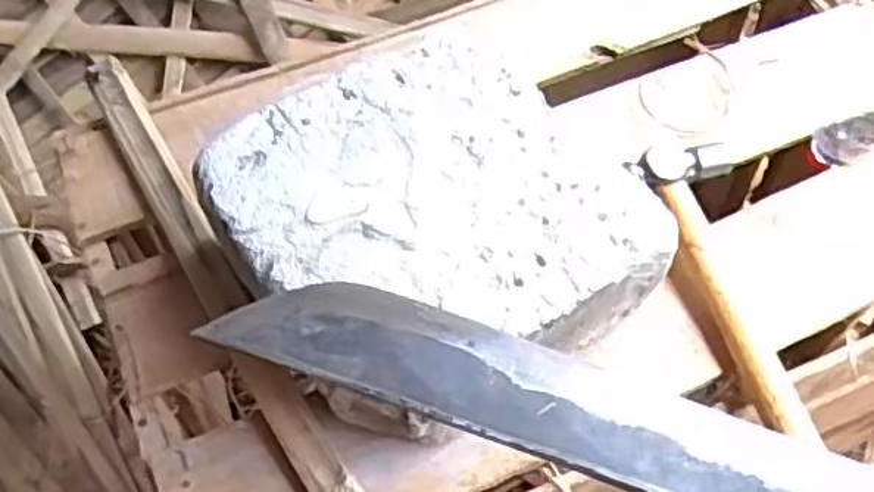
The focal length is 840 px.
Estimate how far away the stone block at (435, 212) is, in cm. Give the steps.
Edge pixels: (196, 157), (677, 245)
Actual size ≈ 27.5 cm
Size in the image = √((677 - 196)² + (245 - 157)²) = 489 px
Distance = focal length · actual size / size in the image = 840 · 27.5 / 489 = 47.2 cm
